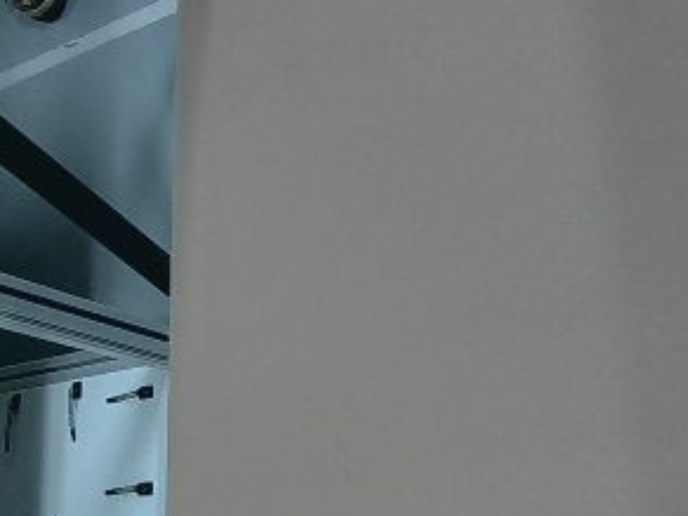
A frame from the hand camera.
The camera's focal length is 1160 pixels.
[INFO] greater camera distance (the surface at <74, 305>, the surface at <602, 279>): the surface at <74, 305>
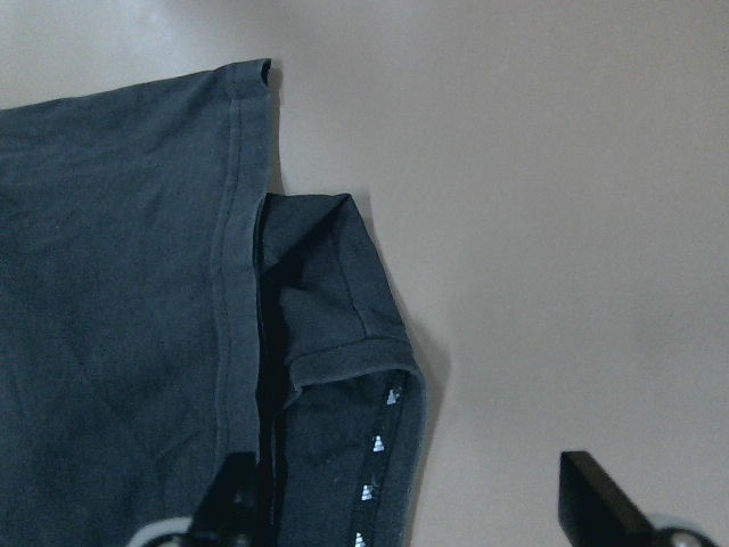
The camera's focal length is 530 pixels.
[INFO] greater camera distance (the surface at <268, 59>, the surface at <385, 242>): the surface at <268, 59>
